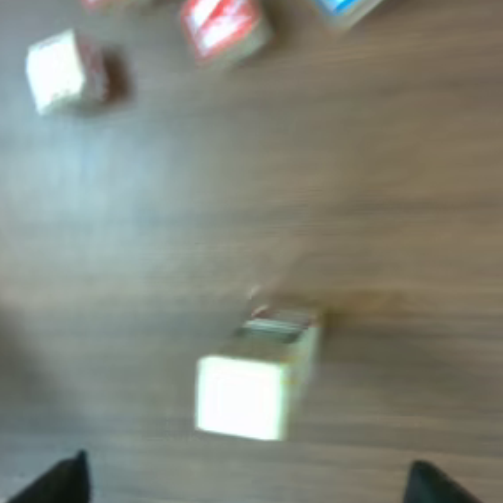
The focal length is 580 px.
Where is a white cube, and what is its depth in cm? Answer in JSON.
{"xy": [68, 82], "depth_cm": 31.6}
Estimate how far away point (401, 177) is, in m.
0.304
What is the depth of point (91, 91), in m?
0.322
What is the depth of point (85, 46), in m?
0.325
